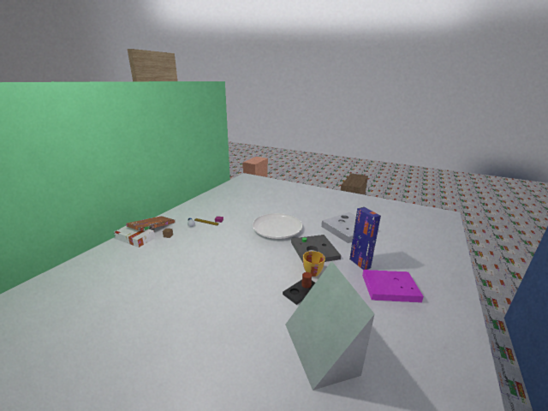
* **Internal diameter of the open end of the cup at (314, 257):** 5 centimetres
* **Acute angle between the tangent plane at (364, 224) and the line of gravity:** 0 degrees
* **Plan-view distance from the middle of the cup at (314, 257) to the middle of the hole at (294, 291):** 10 centimetres
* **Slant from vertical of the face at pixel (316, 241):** 89 degrees
